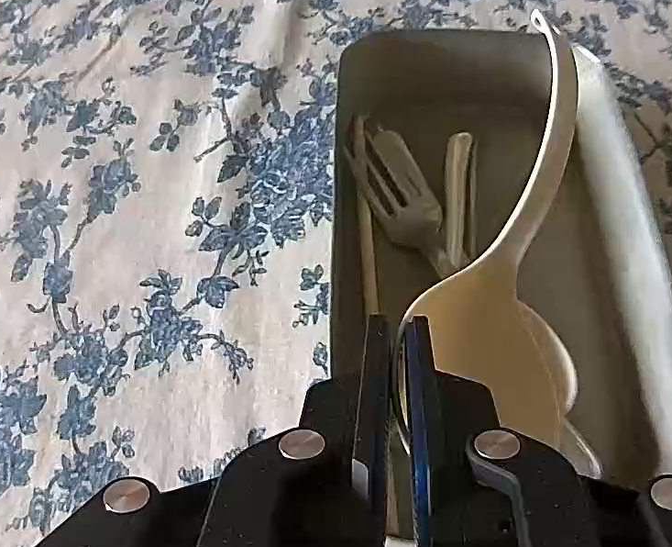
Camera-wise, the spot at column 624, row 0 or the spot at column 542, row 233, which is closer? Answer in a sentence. The spot at column 542, row 233 is closer to the camera.
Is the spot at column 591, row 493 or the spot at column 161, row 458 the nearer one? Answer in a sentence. It's the spot at column 591, row 493.
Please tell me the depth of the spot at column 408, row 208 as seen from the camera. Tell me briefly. 24.9 centimetres, roughly.
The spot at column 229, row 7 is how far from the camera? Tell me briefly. 33.3 centimetres from the camera.
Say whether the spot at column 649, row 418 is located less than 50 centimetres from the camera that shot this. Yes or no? yes
